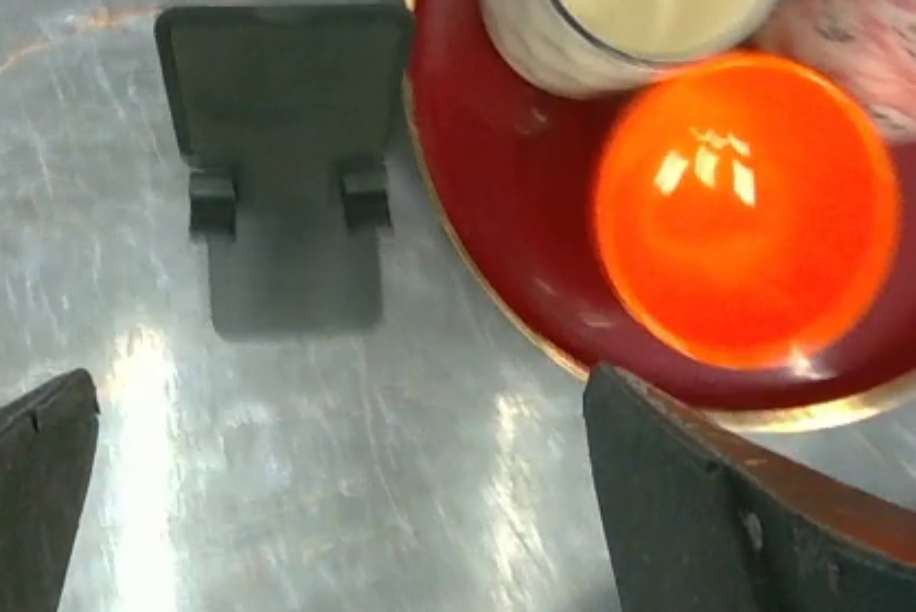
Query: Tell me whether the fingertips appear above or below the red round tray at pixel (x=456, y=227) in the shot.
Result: The fingertips appear below the red round tray at pixel (x=456, y=227) in the shot.
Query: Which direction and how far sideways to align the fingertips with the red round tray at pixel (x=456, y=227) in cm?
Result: For the red round tray at pixel (x=456, y=227): 4.4 centimeters right.
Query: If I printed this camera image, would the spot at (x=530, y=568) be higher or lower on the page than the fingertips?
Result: In the camera image, the spot at (x=530, y=568) appears lower than the fingertips.
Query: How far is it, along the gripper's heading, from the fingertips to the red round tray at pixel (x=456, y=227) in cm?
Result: 15.1 centimeters from the fingertips.
